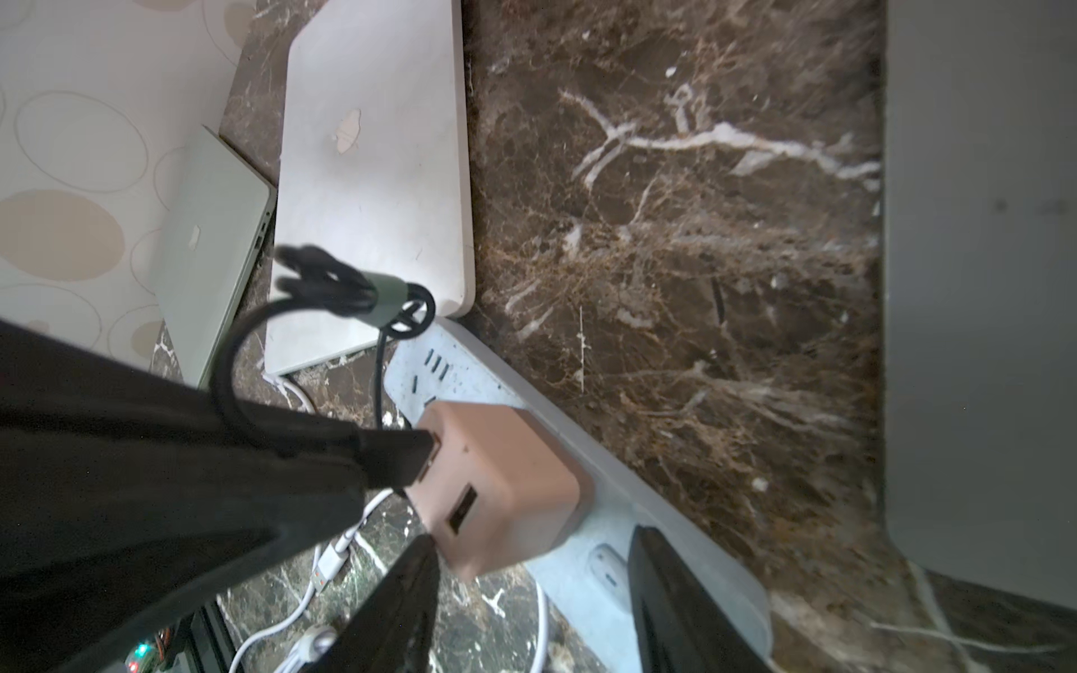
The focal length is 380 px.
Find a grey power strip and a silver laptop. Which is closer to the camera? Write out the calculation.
Grey power strip: pixel (443, 365), depth ≈ 16.7 cm
Silver laptop: pixel (222, 211), depth ≈ 39.7 cm
Compare the depths: 16.7 < 39.7
Answer: grey power strip
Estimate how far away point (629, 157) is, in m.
0.166
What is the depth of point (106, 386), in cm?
6.3
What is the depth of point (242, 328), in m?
0.074
